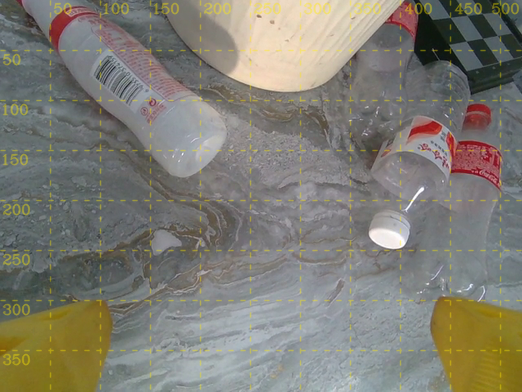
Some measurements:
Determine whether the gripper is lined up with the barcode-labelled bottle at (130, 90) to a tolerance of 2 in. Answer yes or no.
no
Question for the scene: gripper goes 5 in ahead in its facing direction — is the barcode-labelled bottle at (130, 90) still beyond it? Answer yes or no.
yes
